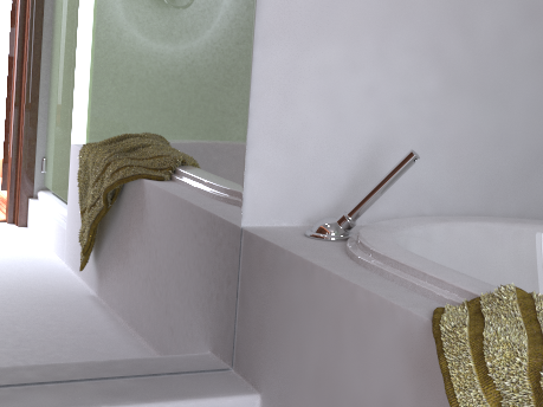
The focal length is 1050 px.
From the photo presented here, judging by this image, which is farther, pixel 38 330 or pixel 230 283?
pixel 230 283

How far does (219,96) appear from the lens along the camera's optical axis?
90.1 inches

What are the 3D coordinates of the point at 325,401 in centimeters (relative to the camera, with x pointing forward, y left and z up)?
(198, -10, -37)

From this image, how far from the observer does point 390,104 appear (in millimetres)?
2483

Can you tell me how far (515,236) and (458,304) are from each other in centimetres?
82

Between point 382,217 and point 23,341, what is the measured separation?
2.85 feet

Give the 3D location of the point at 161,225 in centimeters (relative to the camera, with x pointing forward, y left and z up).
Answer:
(228, 24, -5)

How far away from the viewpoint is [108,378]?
2310 mm

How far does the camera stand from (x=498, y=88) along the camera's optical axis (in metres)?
2.60

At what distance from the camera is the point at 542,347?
4.65 ft

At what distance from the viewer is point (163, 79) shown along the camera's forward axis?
7.33 feet

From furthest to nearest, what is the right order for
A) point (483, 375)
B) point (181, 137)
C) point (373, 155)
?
point (373, 155) > point (181, 137) > point (483, 375)

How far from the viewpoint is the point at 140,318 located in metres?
2.30

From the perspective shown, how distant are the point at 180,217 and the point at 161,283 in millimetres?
148

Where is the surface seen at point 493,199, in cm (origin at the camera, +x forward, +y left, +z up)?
(264, -56, 1)

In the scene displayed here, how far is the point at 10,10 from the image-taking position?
209 cm

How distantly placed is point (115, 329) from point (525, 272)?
956 millimetres

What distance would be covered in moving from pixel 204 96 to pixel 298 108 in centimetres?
24

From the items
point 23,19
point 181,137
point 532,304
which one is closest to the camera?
point 532,304

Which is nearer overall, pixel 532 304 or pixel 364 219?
pixel 532 304

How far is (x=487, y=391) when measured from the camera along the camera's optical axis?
56.3 inches

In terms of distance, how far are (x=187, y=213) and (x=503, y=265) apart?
0.76 meters

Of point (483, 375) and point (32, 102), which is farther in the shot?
point (32, 102)
